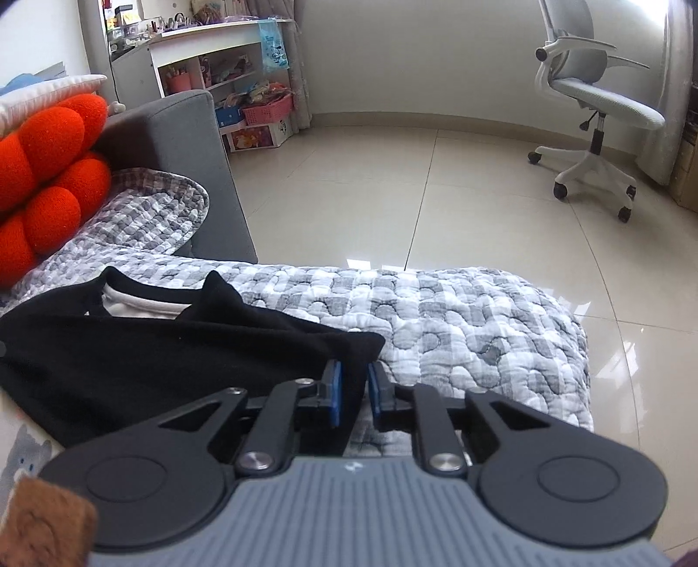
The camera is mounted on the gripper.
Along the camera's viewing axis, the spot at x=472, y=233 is 94.6 cm out.
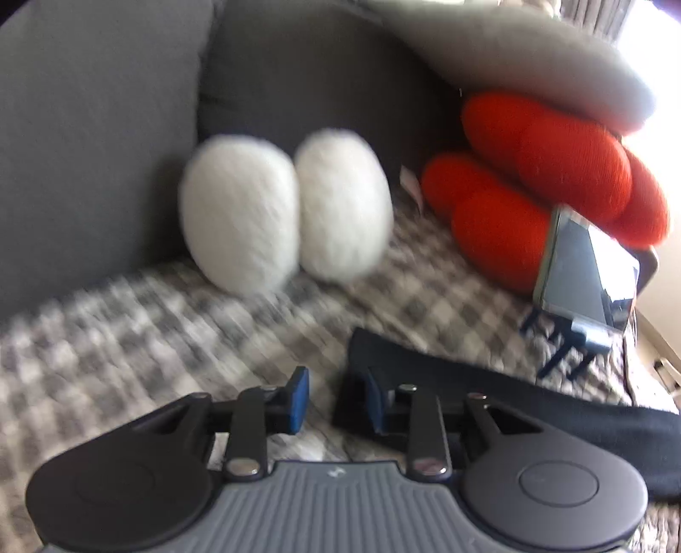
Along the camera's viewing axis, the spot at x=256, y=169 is 17.3 cm out.
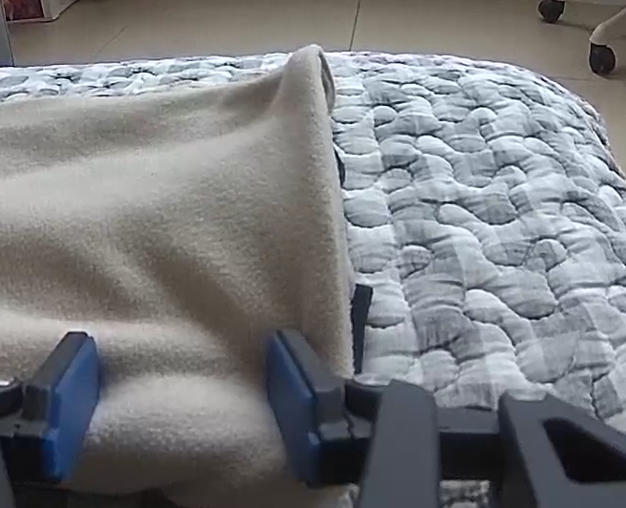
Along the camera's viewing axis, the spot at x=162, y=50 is 157.7 cm out.
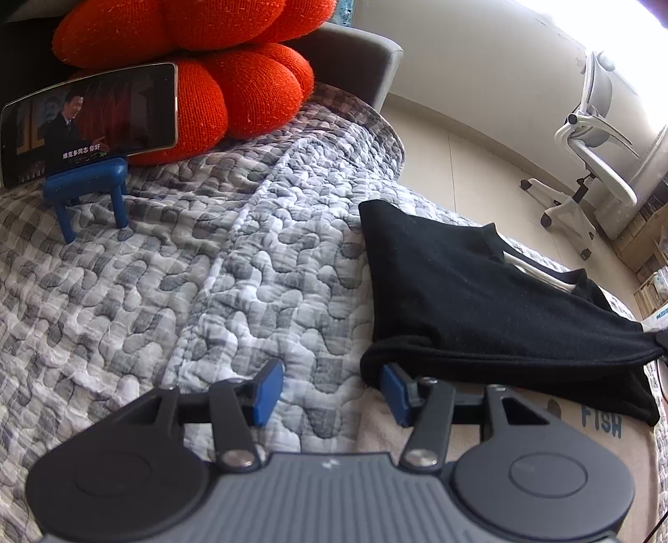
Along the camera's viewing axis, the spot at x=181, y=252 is 21.3 cm out.
